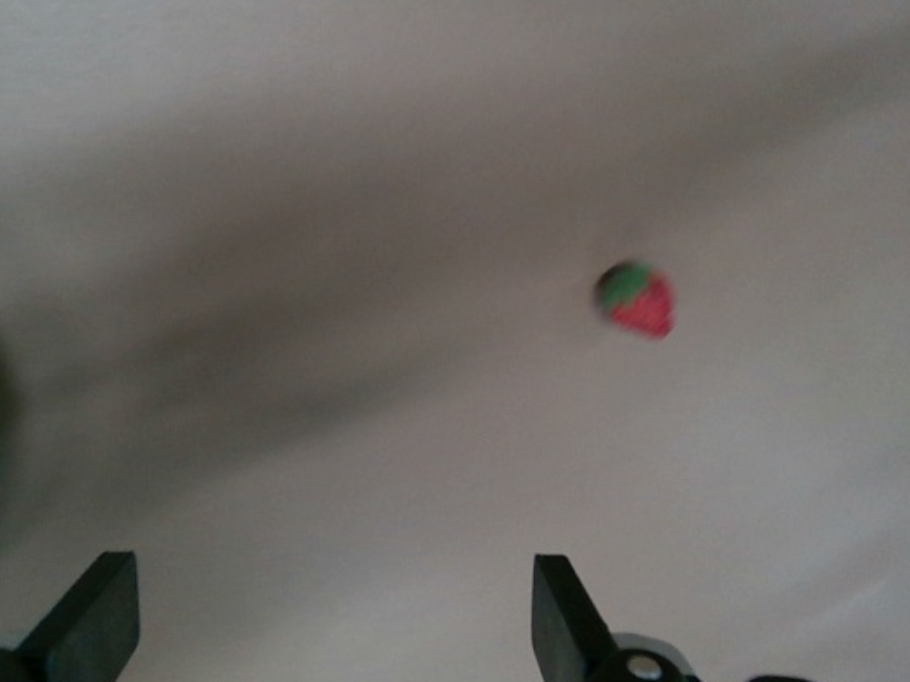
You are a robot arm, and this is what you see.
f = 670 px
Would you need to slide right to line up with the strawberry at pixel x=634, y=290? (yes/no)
yes

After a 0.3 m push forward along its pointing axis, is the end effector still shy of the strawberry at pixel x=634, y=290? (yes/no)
no

